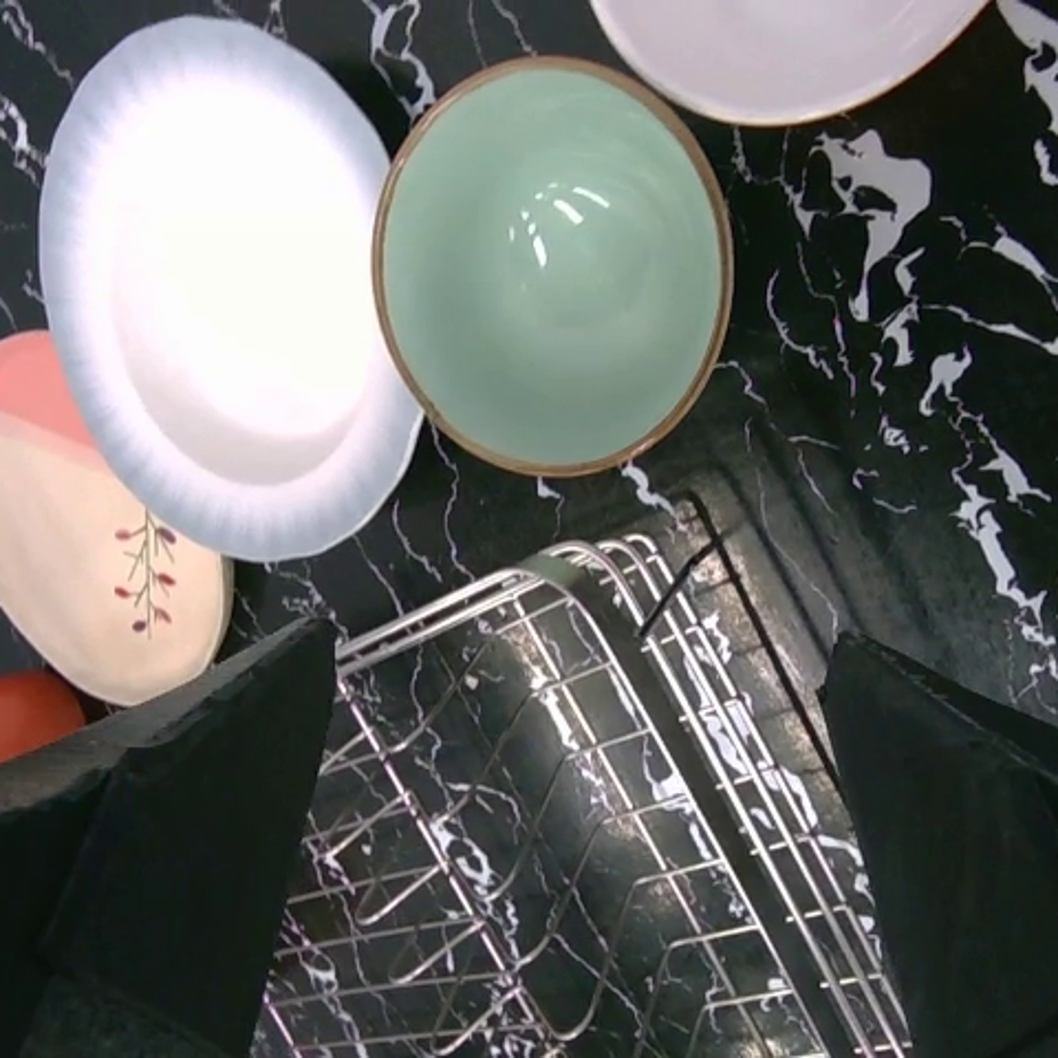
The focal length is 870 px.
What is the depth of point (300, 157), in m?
0.32
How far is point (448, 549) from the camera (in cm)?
38.0
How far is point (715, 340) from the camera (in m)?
0.24
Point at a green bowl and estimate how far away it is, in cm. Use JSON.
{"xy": [552, 243], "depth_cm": 27.6}
